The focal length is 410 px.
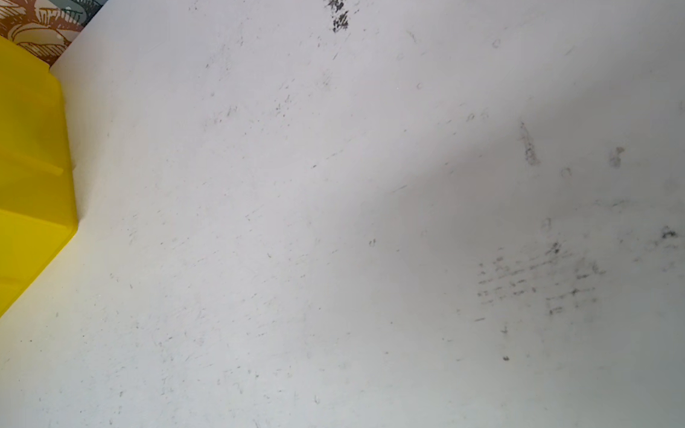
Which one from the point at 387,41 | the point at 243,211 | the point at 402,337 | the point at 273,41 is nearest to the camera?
the point at 402,337

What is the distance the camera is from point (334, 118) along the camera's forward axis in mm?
255

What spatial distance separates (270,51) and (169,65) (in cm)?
12.2

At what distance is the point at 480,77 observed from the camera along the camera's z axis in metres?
0.214

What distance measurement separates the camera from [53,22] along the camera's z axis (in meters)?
0.495

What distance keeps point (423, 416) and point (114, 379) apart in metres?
0.252

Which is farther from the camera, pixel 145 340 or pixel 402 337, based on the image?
pixel 145 340

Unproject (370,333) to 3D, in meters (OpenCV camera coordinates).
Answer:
(0.014, 0.058, 0.204)

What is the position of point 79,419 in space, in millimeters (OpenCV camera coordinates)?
(-219, 160, 311)

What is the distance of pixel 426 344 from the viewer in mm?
189

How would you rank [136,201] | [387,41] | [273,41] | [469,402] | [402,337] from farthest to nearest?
[136,201] → [273,41] → [387,41] → [402,337] → [469,402]

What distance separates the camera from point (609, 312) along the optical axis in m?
0.158

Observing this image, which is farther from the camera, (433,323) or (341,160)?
(341,160)

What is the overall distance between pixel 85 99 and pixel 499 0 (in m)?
0.422

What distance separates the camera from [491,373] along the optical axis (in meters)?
0.172

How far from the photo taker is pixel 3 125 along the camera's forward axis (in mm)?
364

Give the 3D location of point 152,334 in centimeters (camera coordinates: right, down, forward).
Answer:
(-14.3, 8.5, 29.0)

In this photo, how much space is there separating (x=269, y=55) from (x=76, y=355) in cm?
28.9

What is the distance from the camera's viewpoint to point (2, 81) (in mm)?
393

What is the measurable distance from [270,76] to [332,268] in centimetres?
14.3

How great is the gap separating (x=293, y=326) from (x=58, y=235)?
288 mm

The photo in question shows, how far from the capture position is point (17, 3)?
47.1cm

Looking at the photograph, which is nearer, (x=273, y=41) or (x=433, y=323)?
(x=433, y=323)
